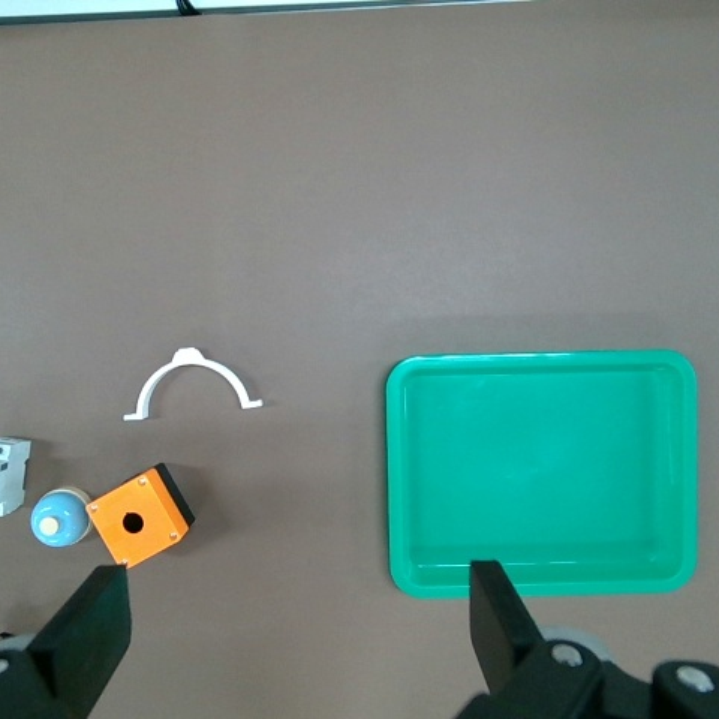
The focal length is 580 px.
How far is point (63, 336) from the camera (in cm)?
64.5
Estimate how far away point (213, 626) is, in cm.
65.7
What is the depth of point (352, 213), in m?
0.637
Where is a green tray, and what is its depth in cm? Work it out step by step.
Location: (545, 463)
Edges: (389, 477), (696, 470)
Apparent span = √((696 − 389)² + (477 − 470)²) = 307 px
Real span ≈ 32.9 cm
Distance = focal length × real span ÷ apparent span = 580 × 32.9 ÷ 307 = 62.2 cm
